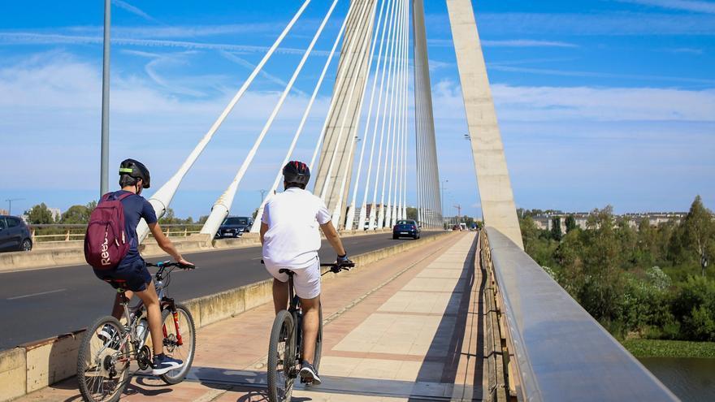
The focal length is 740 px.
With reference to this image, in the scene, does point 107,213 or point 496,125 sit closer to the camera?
point 107,213

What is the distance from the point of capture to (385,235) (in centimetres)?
5916

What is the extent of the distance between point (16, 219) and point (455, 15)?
1443 cm

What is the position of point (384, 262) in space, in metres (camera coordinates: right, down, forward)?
(0.82, 1.86, 22.25)

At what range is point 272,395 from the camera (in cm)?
455

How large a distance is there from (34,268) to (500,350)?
50.8ft

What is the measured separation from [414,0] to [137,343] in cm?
4412

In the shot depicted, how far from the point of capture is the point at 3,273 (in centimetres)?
1655

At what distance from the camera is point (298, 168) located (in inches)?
203

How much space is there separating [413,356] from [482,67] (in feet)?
44.6

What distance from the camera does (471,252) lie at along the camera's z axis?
3117 cm

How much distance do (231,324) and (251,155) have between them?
1690 centimetres

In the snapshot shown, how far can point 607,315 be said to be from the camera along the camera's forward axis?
226 ft

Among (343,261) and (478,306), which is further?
(478,306)

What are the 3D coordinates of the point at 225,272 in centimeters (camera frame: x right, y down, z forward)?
(-318, 172, 1786)

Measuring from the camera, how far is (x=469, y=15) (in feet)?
64.5

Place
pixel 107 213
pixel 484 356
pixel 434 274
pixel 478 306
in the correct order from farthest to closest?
1. pixel 434 274
2. pixel 478 306
3. pixel 484 356
4. pixel 107 213

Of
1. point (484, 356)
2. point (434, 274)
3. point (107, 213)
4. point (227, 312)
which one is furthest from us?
point (434, 274)

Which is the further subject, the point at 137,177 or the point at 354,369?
the point at 354,369

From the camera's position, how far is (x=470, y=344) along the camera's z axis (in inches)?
297

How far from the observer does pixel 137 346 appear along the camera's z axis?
5031 millimetres

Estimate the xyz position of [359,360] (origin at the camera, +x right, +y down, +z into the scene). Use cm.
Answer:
(2, 142, 656)

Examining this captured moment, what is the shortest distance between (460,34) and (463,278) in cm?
680
